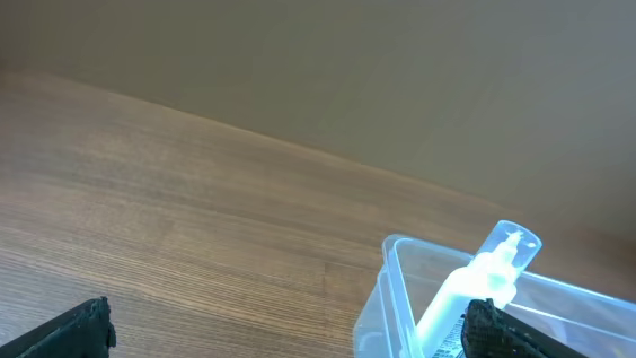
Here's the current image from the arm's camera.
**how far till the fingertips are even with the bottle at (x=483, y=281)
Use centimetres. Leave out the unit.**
8.8

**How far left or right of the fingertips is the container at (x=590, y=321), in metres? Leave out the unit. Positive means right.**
+0.255

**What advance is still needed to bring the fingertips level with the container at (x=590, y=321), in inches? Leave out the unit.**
6.2

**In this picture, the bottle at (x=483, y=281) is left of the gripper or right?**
right

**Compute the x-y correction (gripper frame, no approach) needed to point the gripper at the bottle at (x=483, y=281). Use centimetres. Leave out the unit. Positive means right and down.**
+10.8, +6.3

